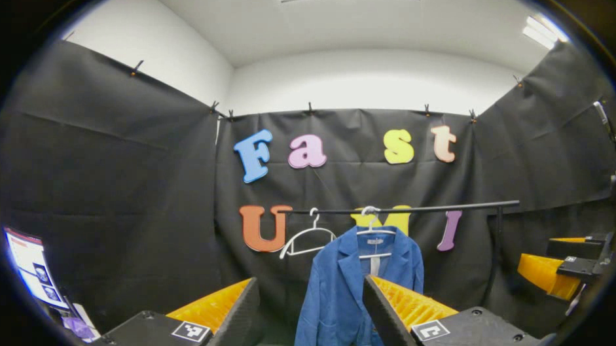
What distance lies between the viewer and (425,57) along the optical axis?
1521mm

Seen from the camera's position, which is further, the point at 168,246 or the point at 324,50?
the point at 324,50

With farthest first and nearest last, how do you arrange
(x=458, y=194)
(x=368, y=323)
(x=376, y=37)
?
(x=376, y=37)
(x=458, y=194)
(x=368, y=323)

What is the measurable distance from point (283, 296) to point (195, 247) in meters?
0.56

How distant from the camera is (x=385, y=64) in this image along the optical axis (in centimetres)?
165.3

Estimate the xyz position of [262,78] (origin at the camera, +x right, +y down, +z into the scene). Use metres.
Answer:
(-0.457, -1.071, 1.860)

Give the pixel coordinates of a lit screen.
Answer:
[33, 269]

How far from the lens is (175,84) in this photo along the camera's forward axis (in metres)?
1.26

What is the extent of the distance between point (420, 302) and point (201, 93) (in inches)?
77.93

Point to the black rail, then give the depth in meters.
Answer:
(420, 210), 0.502 meters

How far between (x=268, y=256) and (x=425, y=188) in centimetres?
94.0

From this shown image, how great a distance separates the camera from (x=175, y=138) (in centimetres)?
89.1

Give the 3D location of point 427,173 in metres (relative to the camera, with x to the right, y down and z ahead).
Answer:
(0.645, -0.008, 1.000)

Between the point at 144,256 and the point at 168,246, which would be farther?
the point at 168,246

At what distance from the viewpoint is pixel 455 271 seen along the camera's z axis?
2.853 ft

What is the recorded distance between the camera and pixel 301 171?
43.49 inches

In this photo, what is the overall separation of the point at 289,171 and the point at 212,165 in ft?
1.47

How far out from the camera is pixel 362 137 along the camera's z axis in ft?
3.67

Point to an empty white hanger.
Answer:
(308, 242)

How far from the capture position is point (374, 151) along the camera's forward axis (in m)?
1.09
